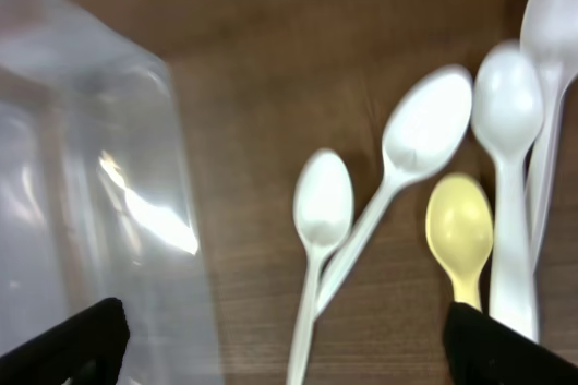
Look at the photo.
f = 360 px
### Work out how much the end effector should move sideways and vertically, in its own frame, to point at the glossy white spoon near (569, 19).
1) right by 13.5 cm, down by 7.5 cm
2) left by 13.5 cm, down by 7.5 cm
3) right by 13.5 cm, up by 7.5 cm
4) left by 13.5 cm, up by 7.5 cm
3

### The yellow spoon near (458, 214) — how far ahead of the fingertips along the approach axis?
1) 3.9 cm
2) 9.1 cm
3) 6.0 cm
2

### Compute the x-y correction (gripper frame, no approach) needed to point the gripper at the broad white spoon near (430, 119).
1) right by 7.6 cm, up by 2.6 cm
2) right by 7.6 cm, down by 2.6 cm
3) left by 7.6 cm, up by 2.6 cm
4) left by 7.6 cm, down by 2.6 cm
1

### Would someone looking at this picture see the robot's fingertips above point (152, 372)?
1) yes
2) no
1

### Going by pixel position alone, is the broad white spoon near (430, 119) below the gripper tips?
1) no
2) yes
1

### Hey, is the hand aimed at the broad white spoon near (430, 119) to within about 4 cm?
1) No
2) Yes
1

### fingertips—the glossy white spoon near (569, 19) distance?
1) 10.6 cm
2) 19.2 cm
2

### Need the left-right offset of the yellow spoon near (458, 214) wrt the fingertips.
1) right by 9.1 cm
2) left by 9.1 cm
1

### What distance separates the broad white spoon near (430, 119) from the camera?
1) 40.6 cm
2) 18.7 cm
2

